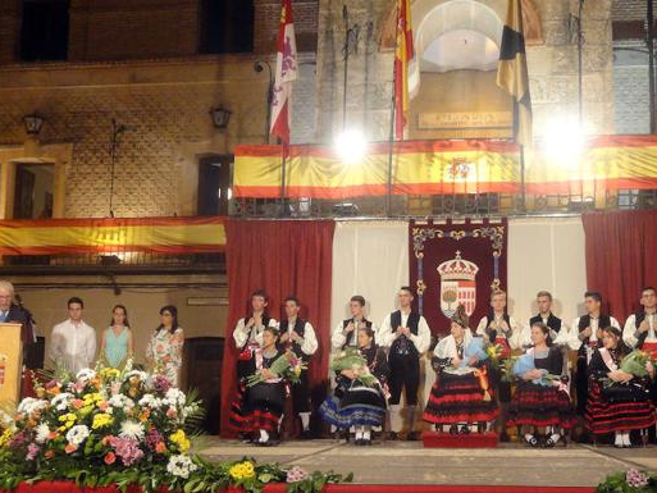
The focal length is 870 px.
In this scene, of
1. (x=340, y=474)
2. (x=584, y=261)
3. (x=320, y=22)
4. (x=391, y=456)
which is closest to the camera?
(x=340, y=474)

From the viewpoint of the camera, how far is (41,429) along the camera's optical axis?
20.6ft

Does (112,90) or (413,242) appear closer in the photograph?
(413,242)

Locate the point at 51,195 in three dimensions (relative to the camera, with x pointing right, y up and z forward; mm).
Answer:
(-5380, 997, 17071)

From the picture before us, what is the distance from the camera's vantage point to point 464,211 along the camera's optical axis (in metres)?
11.3

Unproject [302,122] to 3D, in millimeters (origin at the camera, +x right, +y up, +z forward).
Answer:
(-441, 2143, 15017)

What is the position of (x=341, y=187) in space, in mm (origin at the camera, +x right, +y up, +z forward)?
(168, 768, 11335)

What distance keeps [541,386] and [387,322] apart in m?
2.01

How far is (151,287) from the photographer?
586 inches

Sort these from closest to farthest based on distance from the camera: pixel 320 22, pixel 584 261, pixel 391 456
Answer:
pixel 391 456 → pixel 584 261 → pixel 320 22

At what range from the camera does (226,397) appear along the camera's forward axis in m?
10.9

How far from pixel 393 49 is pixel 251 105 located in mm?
3129

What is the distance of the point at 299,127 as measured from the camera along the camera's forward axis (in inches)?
591

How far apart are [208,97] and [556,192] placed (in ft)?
23.2

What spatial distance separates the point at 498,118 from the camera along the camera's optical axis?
14.3 meters

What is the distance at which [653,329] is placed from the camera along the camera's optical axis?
9765 millimetres

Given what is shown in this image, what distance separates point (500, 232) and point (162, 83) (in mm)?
7506

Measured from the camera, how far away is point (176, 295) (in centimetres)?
1479

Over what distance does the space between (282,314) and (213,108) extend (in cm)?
548

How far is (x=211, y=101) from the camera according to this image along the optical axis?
15.5 meters

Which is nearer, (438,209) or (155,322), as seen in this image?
(438,209)

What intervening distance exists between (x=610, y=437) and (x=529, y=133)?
3.86 m
